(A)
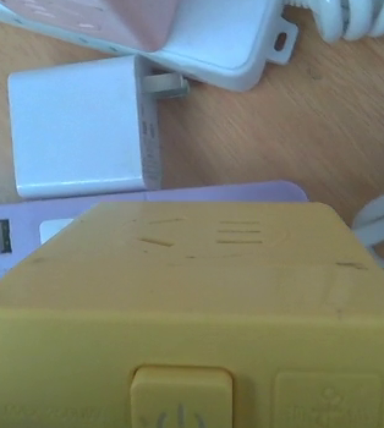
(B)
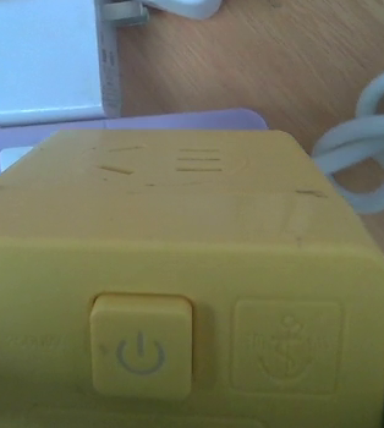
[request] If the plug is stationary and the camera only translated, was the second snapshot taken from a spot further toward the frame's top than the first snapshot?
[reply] No
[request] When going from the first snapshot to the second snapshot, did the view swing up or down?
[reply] Down
